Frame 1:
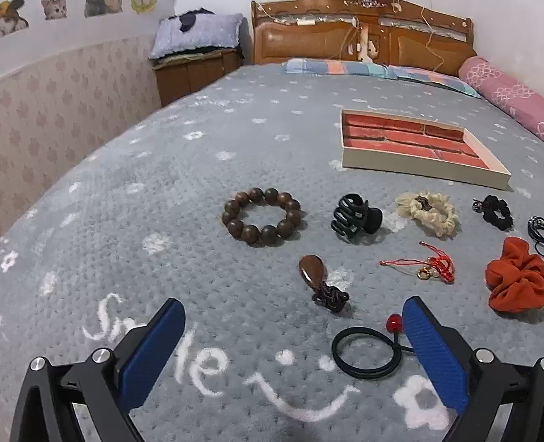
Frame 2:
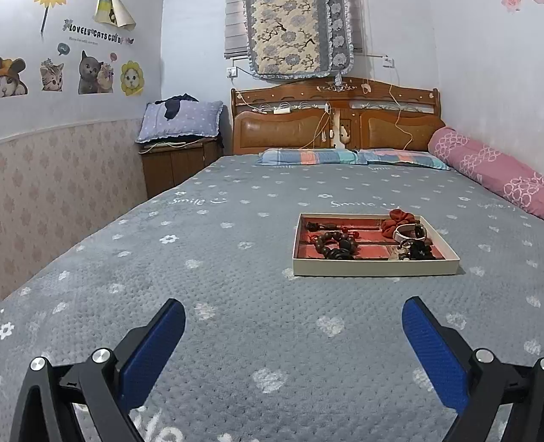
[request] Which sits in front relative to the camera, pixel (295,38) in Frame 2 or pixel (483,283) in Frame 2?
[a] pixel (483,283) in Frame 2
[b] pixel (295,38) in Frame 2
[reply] [a] pixel (483,283) in Frame 2
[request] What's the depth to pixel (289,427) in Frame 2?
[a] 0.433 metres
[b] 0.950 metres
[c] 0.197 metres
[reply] [c] 0.197 metres
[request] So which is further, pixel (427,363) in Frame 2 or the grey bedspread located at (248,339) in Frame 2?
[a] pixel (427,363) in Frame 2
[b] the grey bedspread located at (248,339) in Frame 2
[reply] [b] the grey bedspread located at (248,339) in Frame 2
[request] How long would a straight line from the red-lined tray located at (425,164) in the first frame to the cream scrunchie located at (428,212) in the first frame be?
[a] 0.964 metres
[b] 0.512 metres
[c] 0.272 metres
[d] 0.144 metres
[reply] [d] 0.144 metres
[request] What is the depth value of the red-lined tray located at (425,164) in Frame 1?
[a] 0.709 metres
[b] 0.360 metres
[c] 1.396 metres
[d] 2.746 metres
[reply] [b] 0.360 metres
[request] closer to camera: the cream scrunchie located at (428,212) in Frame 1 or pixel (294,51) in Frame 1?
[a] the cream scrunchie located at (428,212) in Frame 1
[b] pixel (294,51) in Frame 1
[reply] [a] the cream scrunchie located at (428,212) in Frame 1
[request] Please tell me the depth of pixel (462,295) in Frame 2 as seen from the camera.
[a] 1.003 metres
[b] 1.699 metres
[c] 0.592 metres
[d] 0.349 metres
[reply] [d] 0.349 metres
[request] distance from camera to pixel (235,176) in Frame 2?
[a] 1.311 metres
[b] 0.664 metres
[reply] [a] 1.311 metres
